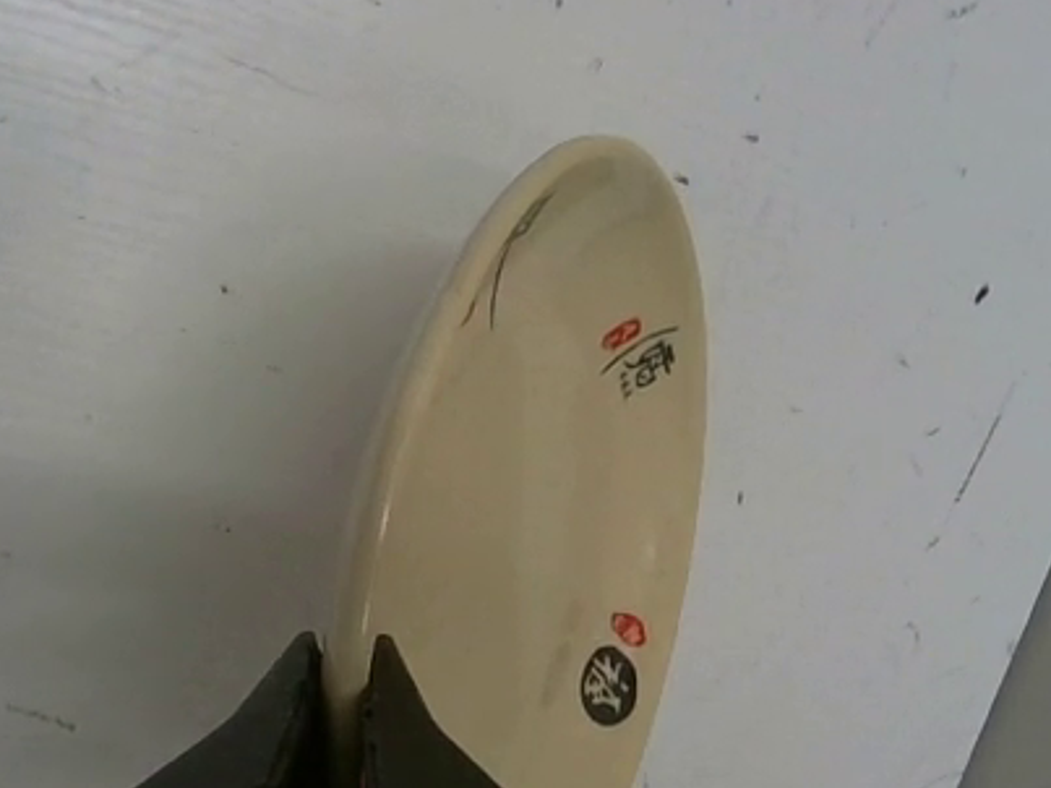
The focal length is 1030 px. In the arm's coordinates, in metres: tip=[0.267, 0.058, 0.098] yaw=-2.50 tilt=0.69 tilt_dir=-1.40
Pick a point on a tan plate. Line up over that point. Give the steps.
Tan plate: at (528, 504)
Going straight down, the gripper lands at: (219, 517)
Offset right in the picture ≈ 0.047 m
Offset up in the picture ≈ 0.012 m
Picture right, in the arm's axes = (cos(yaw), sin(yaw)) = (cos(-2.50), sin(-2.50)) = (-0.801, -0.598)
Picture up, in the arm's axes = (-sin(yaw), cos(yaw)) = (0.598, -0.801)
Move = offset right × picture right + offset up × picture up = 0.047 × (-0.801, -0.598) + 0.012 × (0.598, -0.801) = (-0.030, -0.038) m
New position = tip + move = (0.267, 0.058) + (-0.030, -0.038) = (0.237, 0.020) m
Length of the move = √((-0.030)² + (-0.038)²) = 0.048 m
Lined up already (within 0.02 m)? 0.048 ≥ 0.02, so no
